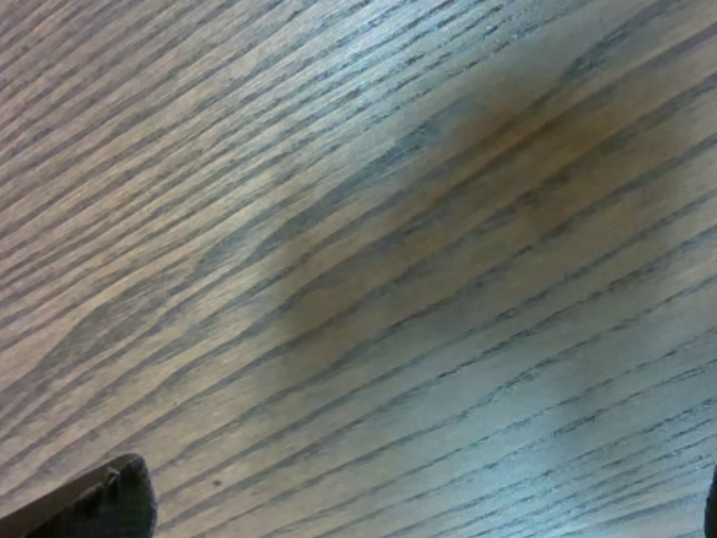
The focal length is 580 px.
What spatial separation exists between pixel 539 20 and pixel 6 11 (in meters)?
0.13

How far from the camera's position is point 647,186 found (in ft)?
0.42

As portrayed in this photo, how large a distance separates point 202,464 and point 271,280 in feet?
0.22

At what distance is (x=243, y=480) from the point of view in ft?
0.59

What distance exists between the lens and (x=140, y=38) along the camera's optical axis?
0.15 meters

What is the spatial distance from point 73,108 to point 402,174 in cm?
8.6

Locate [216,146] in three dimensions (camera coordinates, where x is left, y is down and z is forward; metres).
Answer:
(0.035, -0.031, 0.150)

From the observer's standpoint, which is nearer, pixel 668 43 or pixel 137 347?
pixel 668 43

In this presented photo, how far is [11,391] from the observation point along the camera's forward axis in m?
0.19

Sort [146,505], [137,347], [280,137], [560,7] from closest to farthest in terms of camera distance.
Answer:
1. [146,505]
2. [560,7]
3. [280,137]
4. [137,347]

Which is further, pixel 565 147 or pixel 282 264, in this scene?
pixel 282 264

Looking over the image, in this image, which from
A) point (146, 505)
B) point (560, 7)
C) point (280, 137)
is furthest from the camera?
point (280, 137)

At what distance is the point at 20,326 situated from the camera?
7.10 inches

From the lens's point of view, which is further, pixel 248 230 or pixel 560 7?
pixel 248 230

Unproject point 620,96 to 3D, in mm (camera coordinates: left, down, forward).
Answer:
(-59, -39, 124)

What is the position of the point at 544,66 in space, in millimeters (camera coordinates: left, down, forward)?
(-42, -46, 126)

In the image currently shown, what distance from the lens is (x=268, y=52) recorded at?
5.50 inches

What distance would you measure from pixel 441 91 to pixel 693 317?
0.272ft

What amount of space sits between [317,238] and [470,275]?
0.04 metres

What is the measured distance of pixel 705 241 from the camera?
0.13m

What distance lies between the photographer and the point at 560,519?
0.519 feet

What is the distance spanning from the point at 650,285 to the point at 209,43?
0.12 metres

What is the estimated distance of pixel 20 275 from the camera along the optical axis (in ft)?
0.57
